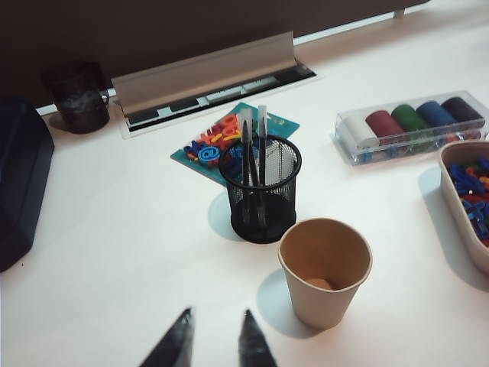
Query: hand lined up w/ the pen container located at x=260, y=192 to within 4 cm?
Result: No
Query: Estimate how far from the lens the pen container located at x=260, y=192 is. Report lengths in cm. Reply in plain English.
Result: 34.9 cm, roughly.
